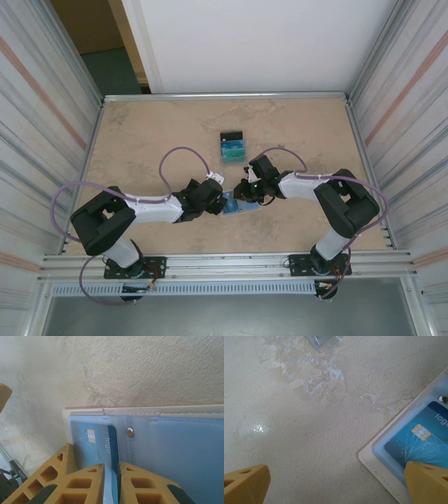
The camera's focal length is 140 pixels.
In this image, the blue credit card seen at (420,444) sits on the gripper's right.
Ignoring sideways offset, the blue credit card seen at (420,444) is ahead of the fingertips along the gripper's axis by 1cm.
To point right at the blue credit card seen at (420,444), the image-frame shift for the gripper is up.
